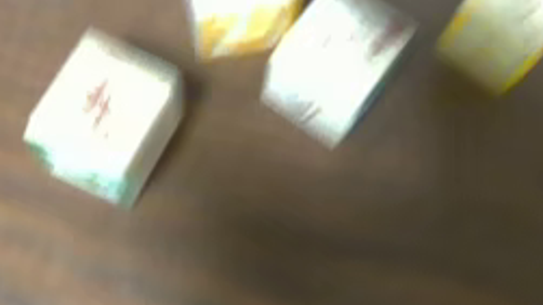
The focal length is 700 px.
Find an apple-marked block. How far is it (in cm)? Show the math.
Pixel: (338, 52)
Edge pixels: (291, 29), (380, 91)
Size in the image = sqrt((380 - 291)**2 + (91 - 29)**2) = 108 px
True size ~ 3.2 cm
Distance from the camera = focal length * true size / size in the image = 700 * 3.2 / 108 = 20.7 cm
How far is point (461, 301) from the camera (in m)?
0.22
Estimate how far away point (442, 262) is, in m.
0.22
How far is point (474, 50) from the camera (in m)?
0.24
